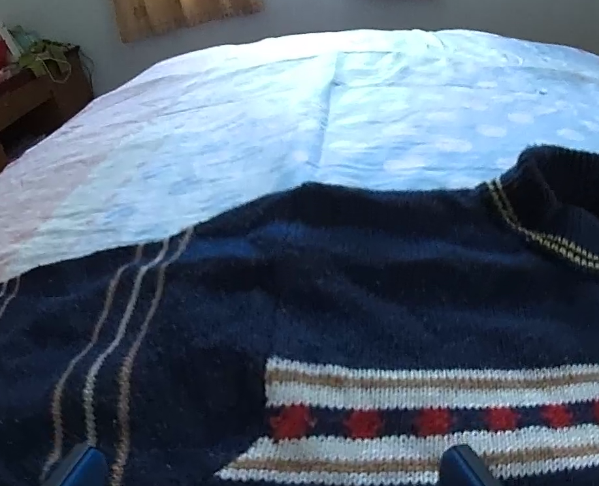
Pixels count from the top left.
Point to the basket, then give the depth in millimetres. This photo doesn't show any basket.
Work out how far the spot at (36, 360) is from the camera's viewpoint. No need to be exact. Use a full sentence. From the viewpoint of this photo, the spot at (36, 360) is 170 mm away.
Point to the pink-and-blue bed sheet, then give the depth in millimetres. (215, 136), 399 mm
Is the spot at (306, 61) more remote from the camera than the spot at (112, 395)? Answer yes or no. yes
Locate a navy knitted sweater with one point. (347, 306)
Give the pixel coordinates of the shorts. The camera can't see the shorts from here.
